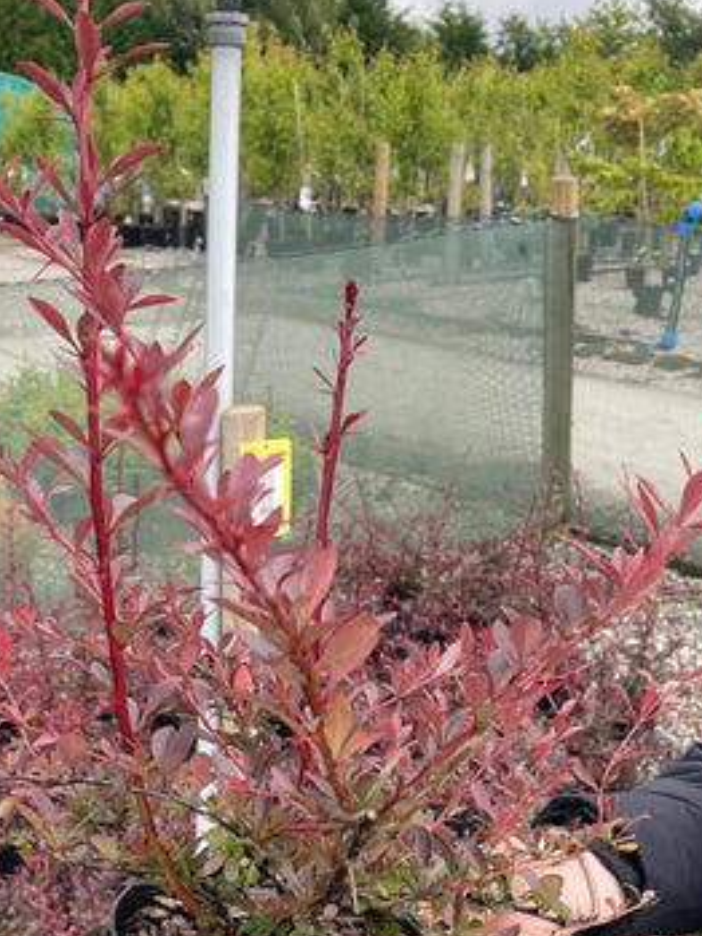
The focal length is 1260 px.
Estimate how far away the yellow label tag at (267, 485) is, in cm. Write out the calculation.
Edge pixels: (279, 437), (279, 537)
Real size ≈ 15.1 cm
Size in the image = 537 − 437 = 100 px
Distance = focal length × real size ÷ size in the image = 1260 × 15.1 ÷ 100 = 190.3 cm
